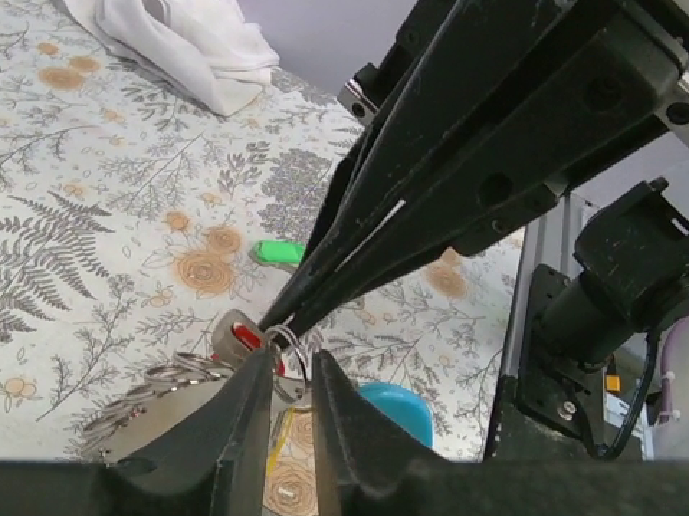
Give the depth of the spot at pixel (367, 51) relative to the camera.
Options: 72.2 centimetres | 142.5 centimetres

72.2 centimetres

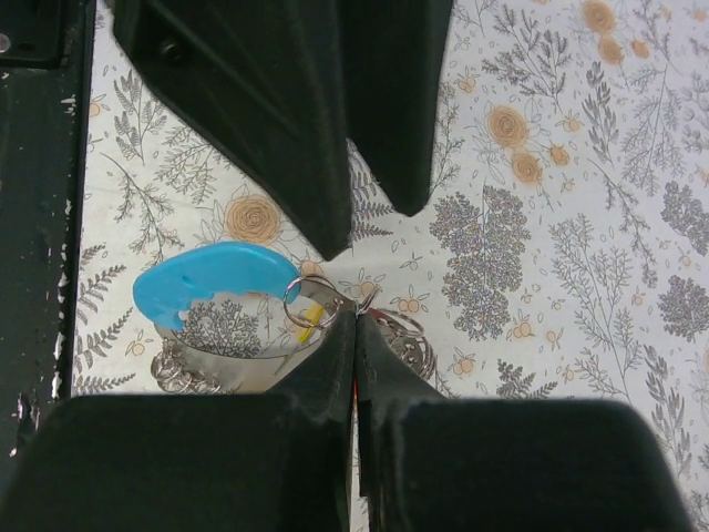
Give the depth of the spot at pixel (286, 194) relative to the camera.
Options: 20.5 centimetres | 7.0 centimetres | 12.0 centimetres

12.0 centimetres

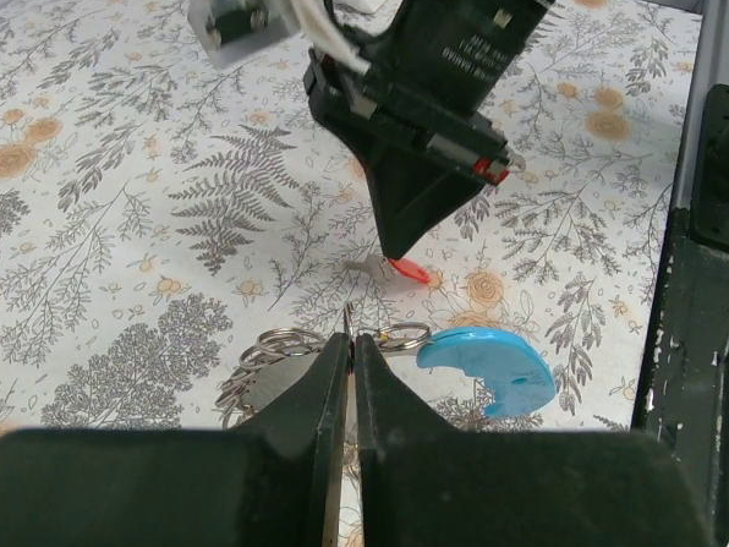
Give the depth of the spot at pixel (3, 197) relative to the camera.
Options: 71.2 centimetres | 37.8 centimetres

37.8 centimetres

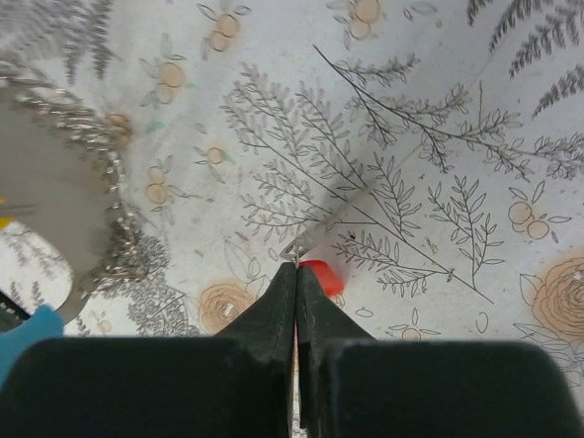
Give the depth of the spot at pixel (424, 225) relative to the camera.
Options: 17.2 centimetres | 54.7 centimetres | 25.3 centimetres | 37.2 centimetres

17.2 centimetres

